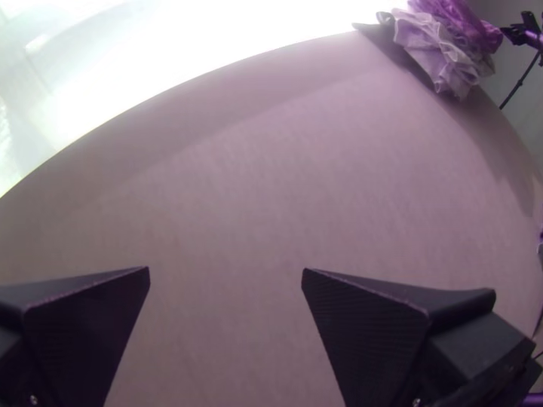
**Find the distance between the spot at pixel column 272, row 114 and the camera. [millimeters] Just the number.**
344

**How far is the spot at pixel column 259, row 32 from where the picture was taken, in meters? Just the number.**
0.443

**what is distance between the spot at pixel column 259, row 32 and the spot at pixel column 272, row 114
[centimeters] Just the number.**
24.3

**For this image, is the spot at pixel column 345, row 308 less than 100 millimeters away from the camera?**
yes

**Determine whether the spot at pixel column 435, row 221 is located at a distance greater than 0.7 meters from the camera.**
no

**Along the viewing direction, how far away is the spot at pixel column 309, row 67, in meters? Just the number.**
0.402

